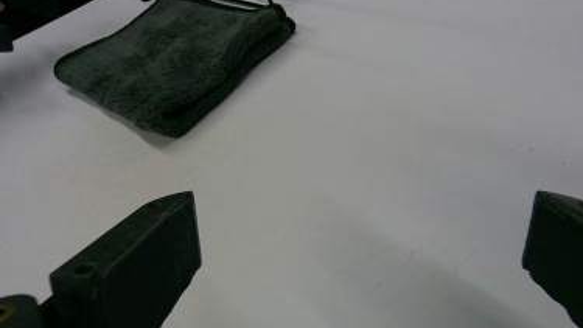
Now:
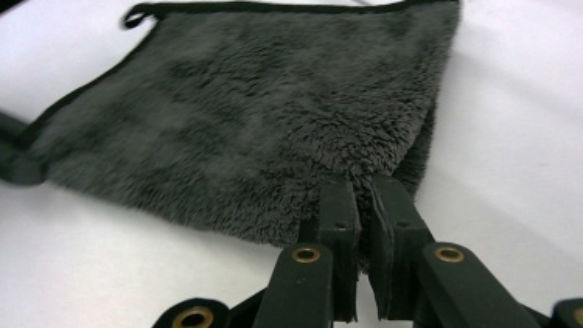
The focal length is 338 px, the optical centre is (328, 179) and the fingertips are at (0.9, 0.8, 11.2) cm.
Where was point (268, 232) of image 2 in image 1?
[151, 122]
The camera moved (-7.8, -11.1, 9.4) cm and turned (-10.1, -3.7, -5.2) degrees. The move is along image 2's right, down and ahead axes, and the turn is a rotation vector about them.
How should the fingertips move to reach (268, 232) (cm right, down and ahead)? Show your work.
Match in image 1: (151, 122)
Lens distortion: small
Without the rotation = (151, 122) rotated by (10.1, 3.7, 5.2) degrees = (179, 46)
Shift in y = 46 - 232 = -186 px
Pixels from centre = 46 - 179 = -133 px
Depth = (focal length * move down - pixels from centre * move ahead) / shift = (338 * (-11.1) - (-133) * 9.4) / (-186) = (-3751.8 - (-1250.2)) / (-186) = -2501.6 / (-186) = 13.4 cm
Right of the camera = (x - centre x) * depth / focal length = (268 - 328) * 13.4 / 338 = -2.4 cm
Down from the camera = (y - centre y) * depth / focal length = (232 - 179) * 13.4 / 338 = 2.1 cm
Offset = (right, down, depth) - fingertips = (-2.4, 2.1, 13.4) - (0.9, 0.8, 11.2) = (-3.3, 1.3, 2.2) cm
Between the fingers? no
